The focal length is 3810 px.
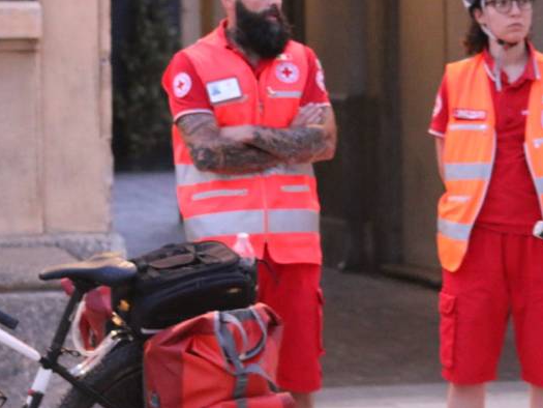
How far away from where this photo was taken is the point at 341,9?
89.3 ft

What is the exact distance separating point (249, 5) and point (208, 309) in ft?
5.97

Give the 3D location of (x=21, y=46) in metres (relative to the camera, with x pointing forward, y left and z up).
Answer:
(15.51, 1.02, 0.64)

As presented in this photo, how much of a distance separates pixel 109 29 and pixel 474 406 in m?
4.18

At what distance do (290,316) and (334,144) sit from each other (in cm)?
60

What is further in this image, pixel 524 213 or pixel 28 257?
pixel 28 257

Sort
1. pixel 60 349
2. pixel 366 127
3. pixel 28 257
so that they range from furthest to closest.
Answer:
pixel 366 127
pixel 28 257
pixel 60 349

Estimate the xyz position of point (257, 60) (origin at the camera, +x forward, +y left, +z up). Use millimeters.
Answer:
(12111, 46, 455)

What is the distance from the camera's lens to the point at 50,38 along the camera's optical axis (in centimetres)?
1556

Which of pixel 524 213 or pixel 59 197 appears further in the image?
pixel 59 197

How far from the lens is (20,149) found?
15580mm

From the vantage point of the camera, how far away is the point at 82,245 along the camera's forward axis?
15.6m

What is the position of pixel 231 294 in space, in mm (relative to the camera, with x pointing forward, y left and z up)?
(10437, 110, -248)

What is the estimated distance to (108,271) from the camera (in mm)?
10219

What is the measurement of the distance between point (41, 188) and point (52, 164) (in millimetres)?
110

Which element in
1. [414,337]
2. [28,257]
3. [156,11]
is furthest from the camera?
[156,11]

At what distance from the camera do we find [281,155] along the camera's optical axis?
39.0 feet

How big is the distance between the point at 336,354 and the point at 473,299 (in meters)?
7.96

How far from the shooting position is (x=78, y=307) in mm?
10468

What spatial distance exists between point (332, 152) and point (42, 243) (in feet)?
11.6

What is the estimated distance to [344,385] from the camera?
18.0 m

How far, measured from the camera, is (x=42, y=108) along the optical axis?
15.6m

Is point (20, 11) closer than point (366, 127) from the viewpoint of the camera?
Yes
